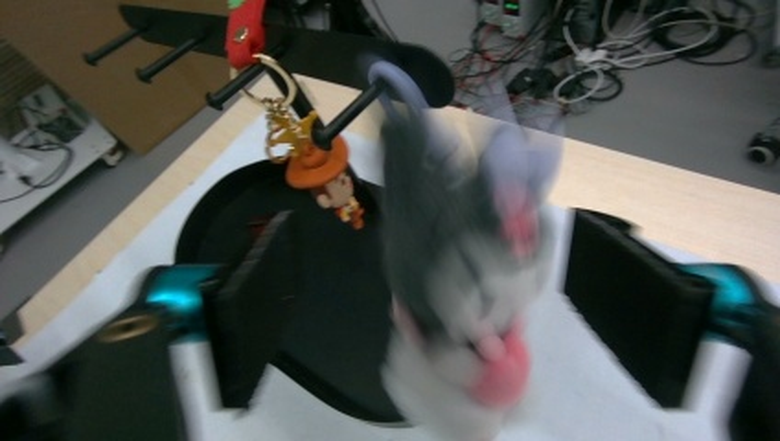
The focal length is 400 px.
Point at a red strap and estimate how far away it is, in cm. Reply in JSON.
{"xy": [245, 39], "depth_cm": 17.1}
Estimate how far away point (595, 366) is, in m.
0.239
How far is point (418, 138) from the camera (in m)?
0.122
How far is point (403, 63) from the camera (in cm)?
14.0
